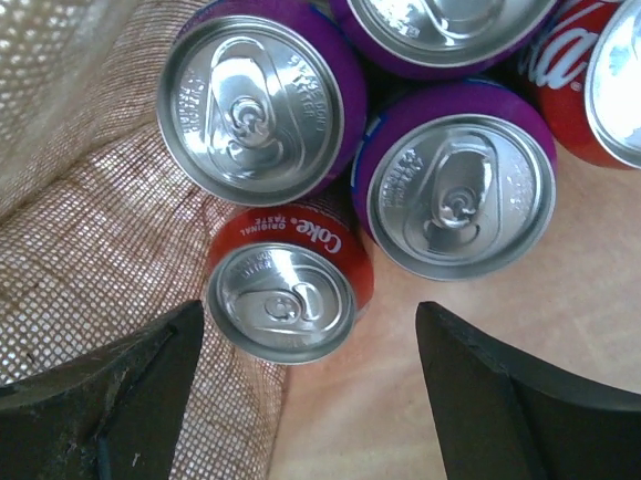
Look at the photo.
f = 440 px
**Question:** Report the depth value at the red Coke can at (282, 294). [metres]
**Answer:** Approximately 0.150 m.

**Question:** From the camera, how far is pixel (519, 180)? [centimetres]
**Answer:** Approximately 12.3 cm.

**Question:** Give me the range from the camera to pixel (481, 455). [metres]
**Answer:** Approximately 0.091 m.

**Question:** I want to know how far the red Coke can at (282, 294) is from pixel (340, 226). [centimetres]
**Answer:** Approximately 3.1 cm.

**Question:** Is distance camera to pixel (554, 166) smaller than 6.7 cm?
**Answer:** No.

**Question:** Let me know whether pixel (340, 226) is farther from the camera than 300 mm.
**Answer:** No.

